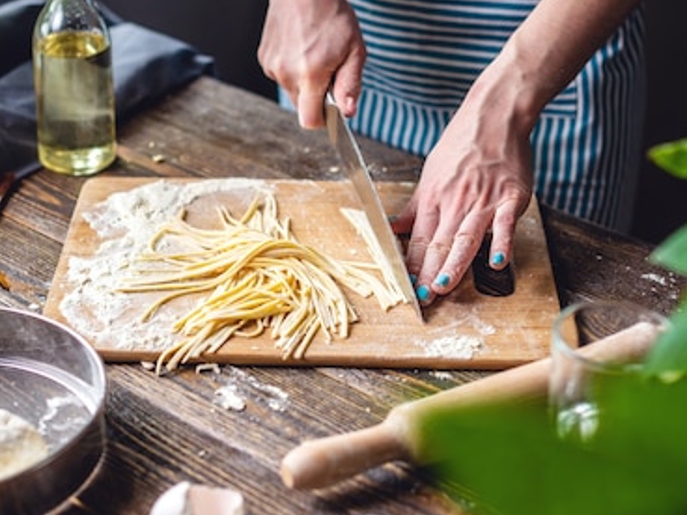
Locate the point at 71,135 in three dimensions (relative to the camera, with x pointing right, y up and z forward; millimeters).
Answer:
(-371, 167, 1641)

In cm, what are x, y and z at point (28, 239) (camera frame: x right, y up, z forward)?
(-40, 2, 152)

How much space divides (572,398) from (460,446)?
52cm

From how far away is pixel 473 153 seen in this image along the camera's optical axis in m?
1.55

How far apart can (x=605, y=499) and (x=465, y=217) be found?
962 millimetres

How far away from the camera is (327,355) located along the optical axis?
4.22ft

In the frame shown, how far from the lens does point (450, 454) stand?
21.4 inches

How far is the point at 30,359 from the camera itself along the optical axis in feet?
4.03

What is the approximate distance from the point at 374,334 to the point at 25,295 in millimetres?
414

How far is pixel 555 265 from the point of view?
1491 mm

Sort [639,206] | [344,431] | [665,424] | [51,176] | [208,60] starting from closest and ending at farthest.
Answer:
[665,424], [344,431], [51,176], [208,60], [639,206]

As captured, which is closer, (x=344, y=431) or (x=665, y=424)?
(x=665, y=424)

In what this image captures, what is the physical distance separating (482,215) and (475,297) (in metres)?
0.12

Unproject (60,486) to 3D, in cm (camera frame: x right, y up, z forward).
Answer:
(-25, -20, 104)

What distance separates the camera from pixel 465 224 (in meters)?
1.46

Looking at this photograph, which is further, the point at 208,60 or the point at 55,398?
the point at 208,60

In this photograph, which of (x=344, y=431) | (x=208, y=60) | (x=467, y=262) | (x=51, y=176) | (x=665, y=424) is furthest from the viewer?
(x=208, y=60)

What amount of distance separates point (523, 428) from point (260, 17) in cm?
262

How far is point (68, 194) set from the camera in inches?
63.8

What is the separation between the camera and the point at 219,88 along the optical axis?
1.94 m

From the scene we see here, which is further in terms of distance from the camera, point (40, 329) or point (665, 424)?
point (40, 329)

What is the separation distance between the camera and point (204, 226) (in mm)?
1542

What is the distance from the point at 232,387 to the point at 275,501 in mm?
195
